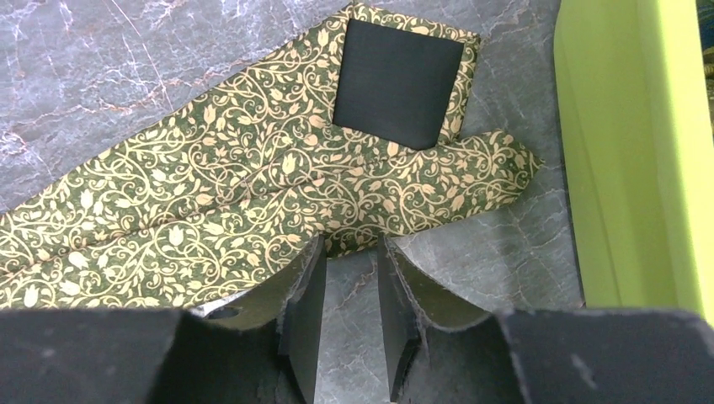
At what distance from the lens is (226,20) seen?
0.513 ft

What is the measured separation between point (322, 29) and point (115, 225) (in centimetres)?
11.8

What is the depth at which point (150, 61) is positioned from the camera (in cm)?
15.5

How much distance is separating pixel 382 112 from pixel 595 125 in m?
0.077

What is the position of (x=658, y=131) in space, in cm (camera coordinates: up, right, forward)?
(1.7, 7.0, 8.4)

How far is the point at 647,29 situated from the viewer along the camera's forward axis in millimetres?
84

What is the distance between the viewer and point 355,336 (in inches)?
6.06

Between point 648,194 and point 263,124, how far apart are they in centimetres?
13.3

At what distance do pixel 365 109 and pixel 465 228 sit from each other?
2.61 inches

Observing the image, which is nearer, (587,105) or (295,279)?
(295,279)

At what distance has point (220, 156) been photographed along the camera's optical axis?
149 millimetres

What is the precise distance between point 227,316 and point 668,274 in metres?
0.109

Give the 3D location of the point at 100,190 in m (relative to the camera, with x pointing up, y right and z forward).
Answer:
(0.005, -0.103, 0.146)

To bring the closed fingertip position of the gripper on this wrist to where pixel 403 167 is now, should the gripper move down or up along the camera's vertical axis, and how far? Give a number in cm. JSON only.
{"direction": "up", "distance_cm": 3.1}

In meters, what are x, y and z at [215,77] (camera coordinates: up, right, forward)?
(0.054, -0.060, 0.155)

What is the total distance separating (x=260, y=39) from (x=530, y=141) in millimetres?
126

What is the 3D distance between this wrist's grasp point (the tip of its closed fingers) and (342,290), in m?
0.021

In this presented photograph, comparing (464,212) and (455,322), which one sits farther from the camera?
(464,212)

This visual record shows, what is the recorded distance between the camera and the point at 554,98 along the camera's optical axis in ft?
0.527

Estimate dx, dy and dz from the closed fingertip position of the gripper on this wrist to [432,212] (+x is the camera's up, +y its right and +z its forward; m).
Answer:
(0.013, 0.033, -0.001)

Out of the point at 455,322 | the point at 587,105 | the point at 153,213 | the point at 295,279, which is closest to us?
the point at 455,322

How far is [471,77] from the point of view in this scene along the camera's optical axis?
155 millimetres

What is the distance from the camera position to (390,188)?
14.9 centimetres

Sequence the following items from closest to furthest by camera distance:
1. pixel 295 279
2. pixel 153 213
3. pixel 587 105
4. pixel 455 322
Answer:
pixel 455 322, pixel 295 279, pixel 587 105, pixel 153 213

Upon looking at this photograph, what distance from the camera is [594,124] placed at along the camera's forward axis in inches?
4.82

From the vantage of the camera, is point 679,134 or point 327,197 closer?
point 679,134

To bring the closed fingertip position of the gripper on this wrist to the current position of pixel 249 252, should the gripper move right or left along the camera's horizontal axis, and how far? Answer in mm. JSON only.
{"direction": "left", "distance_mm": 41}
